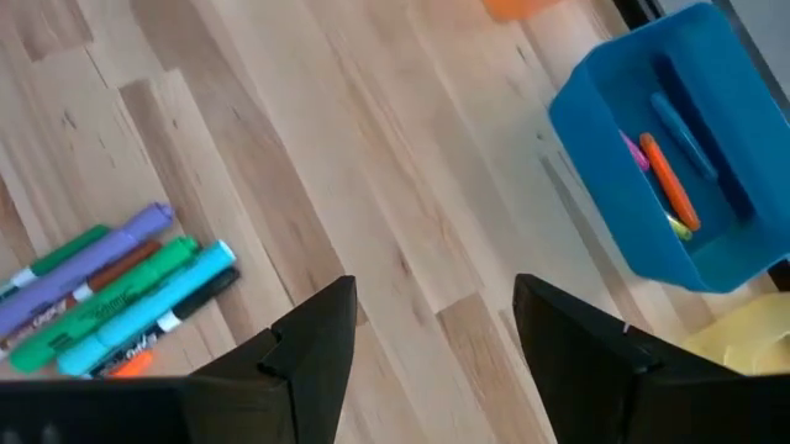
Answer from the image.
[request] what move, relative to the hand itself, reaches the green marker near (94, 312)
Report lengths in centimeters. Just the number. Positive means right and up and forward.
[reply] (-20.4, -8.5, 11.8)
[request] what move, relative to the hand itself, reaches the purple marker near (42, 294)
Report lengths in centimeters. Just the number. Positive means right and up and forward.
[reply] (-23.6, -7.4, 12.1)
